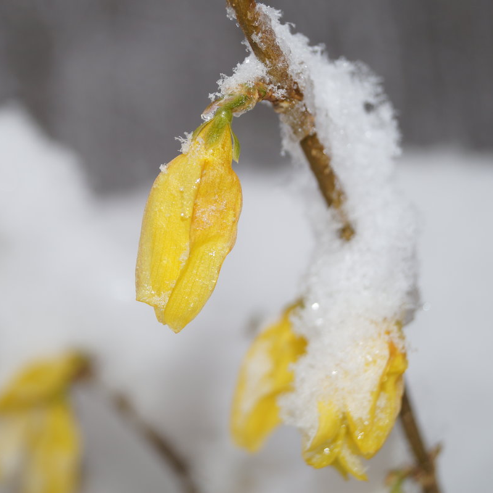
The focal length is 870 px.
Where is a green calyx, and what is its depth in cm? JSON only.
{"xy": [218, 129], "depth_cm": 9.4}
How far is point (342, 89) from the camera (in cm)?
11.2
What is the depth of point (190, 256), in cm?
9.3
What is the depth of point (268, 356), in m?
0.114
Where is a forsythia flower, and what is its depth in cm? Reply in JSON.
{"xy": [189, 223], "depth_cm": 9.4}
